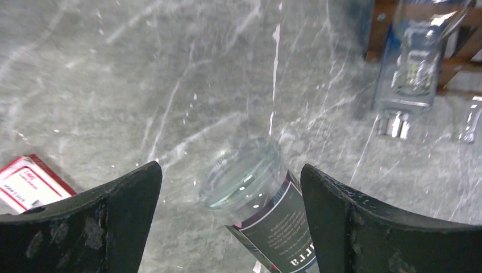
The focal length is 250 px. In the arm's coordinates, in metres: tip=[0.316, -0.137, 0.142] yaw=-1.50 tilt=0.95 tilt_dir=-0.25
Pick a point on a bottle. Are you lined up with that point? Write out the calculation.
Bottle: pixel (427, 19)
Spot straight below the gripper: (185, 152)
Offset right in the image ≈ 0.187 m
Offset up in the image ≈ 0.125 m
Image right, in the arm's axes = (cos(yaw), sin(yaw)) = (cos(-1.50), sin(-1.50)) = (0.071, -0.997)
Image up, in the arm's axes = (-sin(yaw), cos(yaw)) = (0.997, 0.071)
Move = offset right · image right + offset up · image up = 0.187 · (0.071, -0.997) + 0.125 · (0.997, 0.071) = (0.138, -0.178) m
Goal = tip + move = (0.316, -0.137) + (0.138, -0.178) = (0.454, -0.315) m
Distance to move = √(0.138² + (-0.178)²) = 0.225 m
Lined up (within 0.02 m)? 0.225 ≥ 0.02, so no
